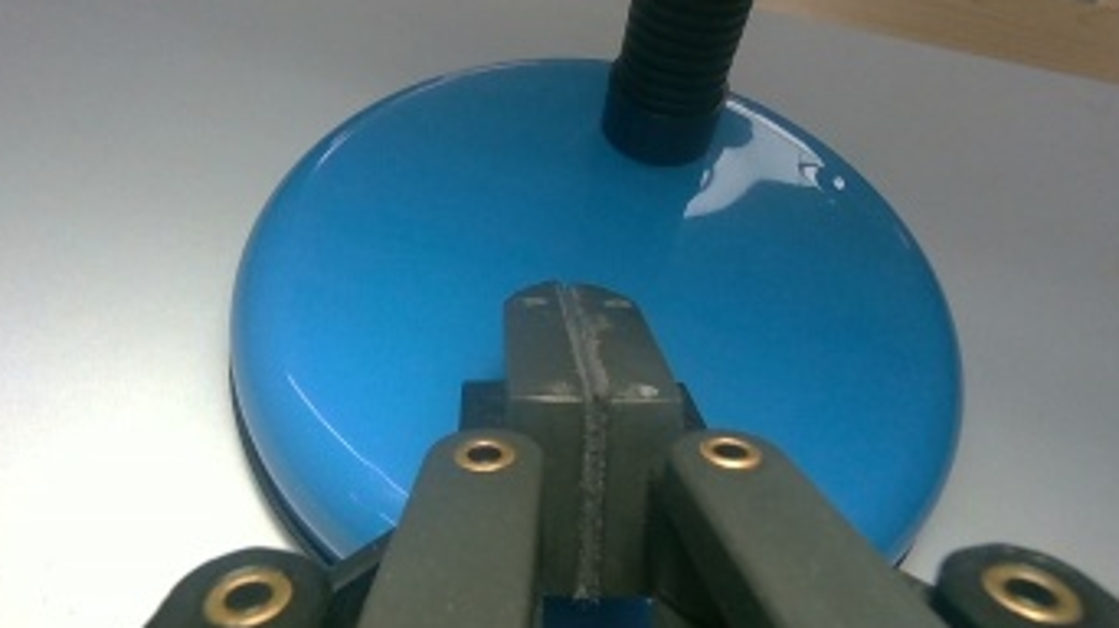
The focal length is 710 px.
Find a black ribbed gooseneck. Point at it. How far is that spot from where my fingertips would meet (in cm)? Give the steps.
Where the fingertips would meet: at (568, 394), depth ≈ 11.2 cm
Black ribbed gooseneck: at (678, 44), depth ≈ 13.4 cm
Forward = object depth - fingertip depth = 13.4 - 11.2 = 2.2 cm
Right of the fingertips ≈ 2.3 cm
Down from the fingertips ≈ -6.5 cm
Straight-line distance = sqrt(forward^2 + right^2 + down^2) = sqrt(2.2^2 + 2.3^2 + (-6.5)^2) = 7.2 cm
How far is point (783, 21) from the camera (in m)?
0.23
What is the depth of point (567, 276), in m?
0.13
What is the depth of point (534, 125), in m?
0.15
